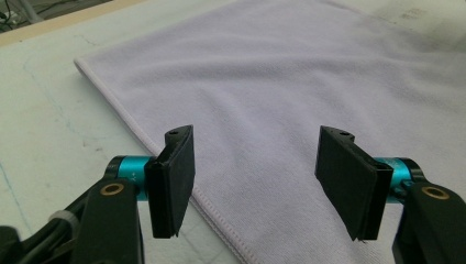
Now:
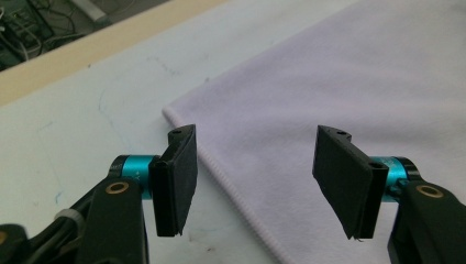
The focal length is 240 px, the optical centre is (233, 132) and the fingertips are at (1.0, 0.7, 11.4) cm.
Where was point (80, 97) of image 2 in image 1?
[8, 60]
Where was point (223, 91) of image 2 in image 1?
[127, 51]
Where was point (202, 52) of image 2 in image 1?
[120, 30]
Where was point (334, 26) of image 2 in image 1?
[228, 12]
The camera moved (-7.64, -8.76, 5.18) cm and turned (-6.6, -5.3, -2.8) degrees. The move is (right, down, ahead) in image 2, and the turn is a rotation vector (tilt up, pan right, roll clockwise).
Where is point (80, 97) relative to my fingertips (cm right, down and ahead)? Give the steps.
Same point in image 1: (8, 60)
Lens distortion: small
Corrected for the turn = (8, 60) rotated by (6.6, 5.3, 2.8) degrees = (42, 25)
Parallax in y = 25 - 97 = -72 px
Pixels from centre = 25 - 132 = -107 px
Depth = (focal length * move down - pixels from centre * move ahead) / parallax = (240 * (-8.76) - (-107) * 5.18) / (-72) = (-2102.4 - (-554.26)) / (-72) = -1548.14 / (-72) = 21.5 cm
Right of the camera = (x - centre x) * depth / focal length = (80 - 233) * 21.5 / 240 = -13.7 cm
Down from the camera = (y - centre y) * depth / focal length = (97 - 132) * 21.5 / 240 = -3.1 cm
From the fingertips = (right, down, depth) - fingertips = (-13.7, -3.1, 21.5) - (1.0, 0.7, 11.4) = (-14.7, -3.8, 10.1) cm
Between the fingers? no
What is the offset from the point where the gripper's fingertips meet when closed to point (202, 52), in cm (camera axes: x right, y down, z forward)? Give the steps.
Same point in image 1: (120, 30)
Lens distortion: small
Corrected for the turn = (120, 30) rotated by (6.6, 5.3, 2.8) degrees = (146, -5)
Parallax in y = -5 - 52 = -57 px
Pixels from centre = -5 - 132 = -137 px
Depth = (focal length * move down - pixels from centre * move ahead) / parallax = (240 * (-8.76) - (-137) * 5.18) / (-57) = (-2102.4 - (-709.66)) / (-57) = -1392.74 / (-57) = 24.4 cm
Right of the camera = (x - centre x) * depth / focal length = (202 - 233) * 24.4 / 240 = -3.2 cm
Down from the camera = (y - centre y) * depth / focal length = (52 - 132) * 24.4 / 240 = -8.1 cm
From the fingertips = (right, down, depth) - fingertips = (-3.2, -8.1, 24.4) - (1.0, 0.7, 11.4) = (-4.2, -8.8, 13.0) cm
Between the fingers? no
